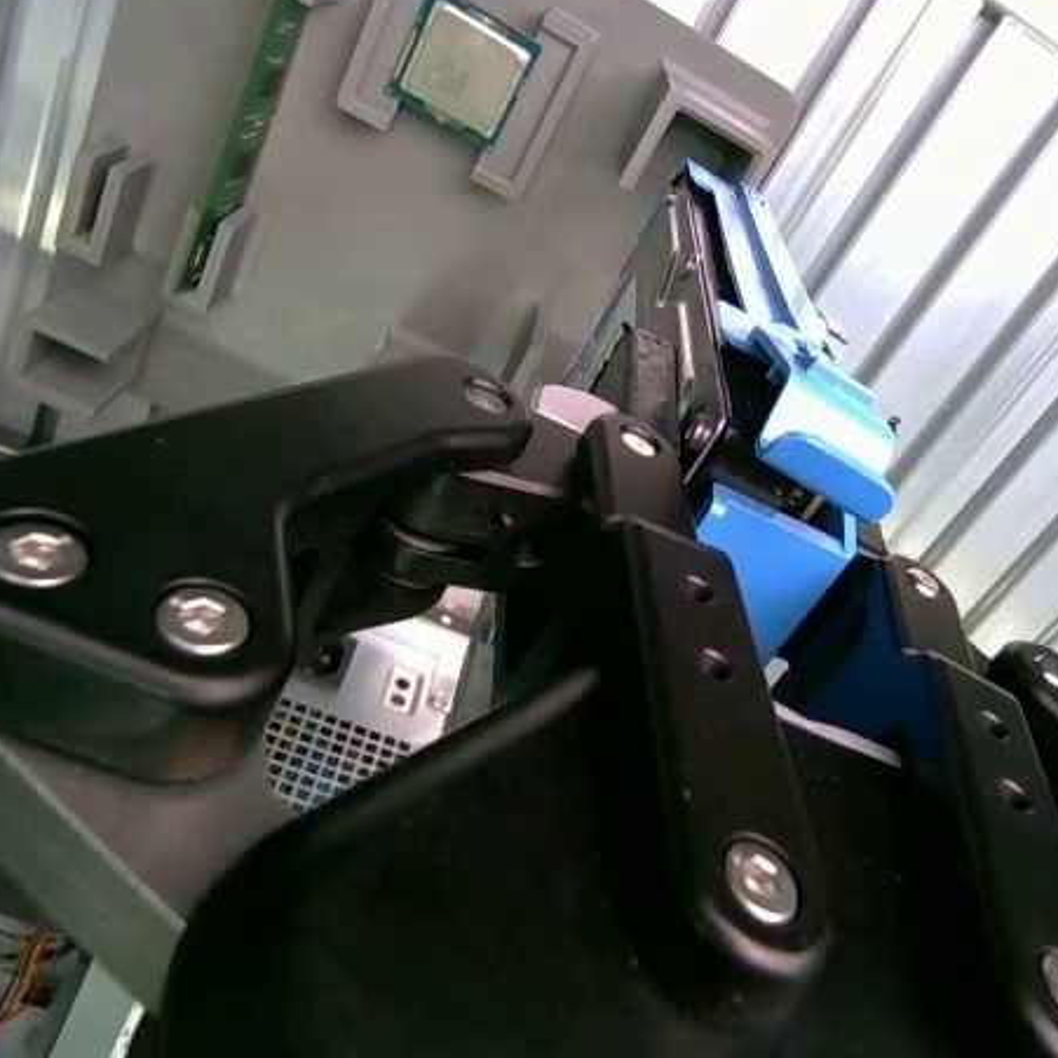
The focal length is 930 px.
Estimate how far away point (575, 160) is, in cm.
31.8
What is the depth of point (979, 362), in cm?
36.9
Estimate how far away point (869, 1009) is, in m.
0.067
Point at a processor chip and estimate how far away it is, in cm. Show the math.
Pixel: (465, 62)
Edge pixels: (411, 38), (515, 96)
Size in the image = sqrt((515 - 411)^2 + (96 - 38)^2) = 119 px
Physical size ≈ 3.6 cm
Distance from the camera = focal length * physical size / size in the image = 930 * 3.6 / 119 = 28.1 cm
